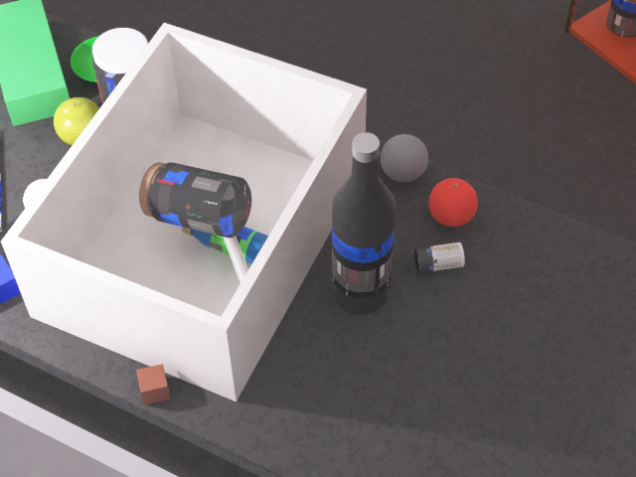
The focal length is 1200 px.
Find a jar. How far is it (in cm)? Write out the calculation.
Position in the image: (196, 199)
Opposite edges: (140, 186), (249, 210)
Size in the image = sqrt((249 - 140)^2 + (210 - 186)^2) = 112 px
Real size ≈ 14.4 cm
Depth = focal length * real size / size in the image = 1200 * 14.4 / 112 = 154.3 cm
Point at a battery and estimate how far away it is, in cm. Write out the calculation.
Position in the image: (439, 257)
Opposite edges: (414, 261), (463, 254)
Size in the image = sqrt((463 - 414)^2 + (261 - 254)^2) = 49 px
Real size ≈ 6.4 cm
Depth = focal length * real size / size in the image = 1200 * 6.4 / 49 = 156.7 cm
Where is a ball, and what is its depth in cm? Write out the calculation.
Position in the image: (403, 158)
Opposite edges: (404, 134), (404, 182)
Size in the image = 182 - 134 = 48 px
Real size ≈ 6.5 cm
Depth = focal length * real size / size in the image = 1200 * 6.5 / 48 = 162.5 cm
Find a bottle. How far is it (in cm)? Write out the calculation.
Position in the image: (363, 233)
Opposite edges: (332, 223), (394, 223)
Size in the image = 394 - 332 = 62 px
Real size ≈ 7.3 cm
Depth = focal length * real size / size in the image = 1200 * 7.3 / 62 = 141.3 cm
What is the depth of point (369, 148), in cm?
133.5
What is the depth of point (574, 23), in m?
2.70
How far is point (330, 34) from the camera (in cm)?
270.7
